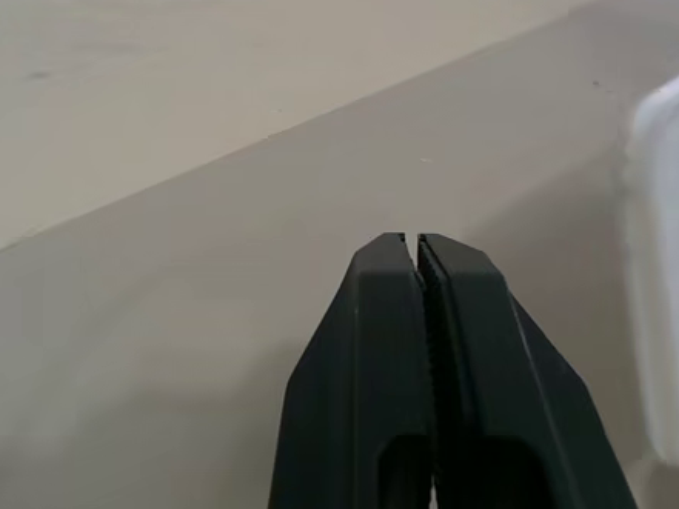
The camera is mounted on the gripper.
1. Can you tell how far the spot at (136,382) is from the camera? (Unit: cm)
17.4 cm
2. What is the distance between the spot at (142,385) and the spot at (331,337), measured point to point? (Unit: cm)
11.8 cm
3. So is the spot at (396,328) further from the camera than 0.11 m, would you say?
No
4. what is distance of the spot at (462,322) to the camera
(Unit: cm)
7.0 cm
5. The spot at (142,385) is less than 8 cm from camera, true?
No
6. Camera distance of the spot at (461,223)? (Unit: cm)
23.7 cm
